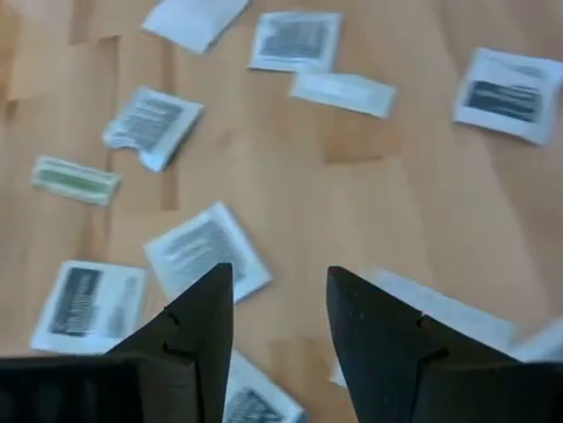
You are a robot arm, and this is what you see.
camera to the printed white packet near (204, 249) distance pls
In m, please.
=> 0.207 m, roughly.
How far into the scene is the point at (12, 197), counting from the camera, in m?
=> Somewhere near 0.233 m.
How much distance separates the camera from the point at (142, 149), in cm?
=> Depth: 23.5 cm.
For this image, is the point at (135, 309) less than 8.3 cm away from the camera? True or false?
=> false
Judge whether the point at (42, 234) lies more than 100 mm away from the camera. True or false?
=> true
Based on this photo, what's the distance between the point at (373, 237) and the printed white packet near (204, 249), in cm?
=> About 9.1 cm, straight-line.
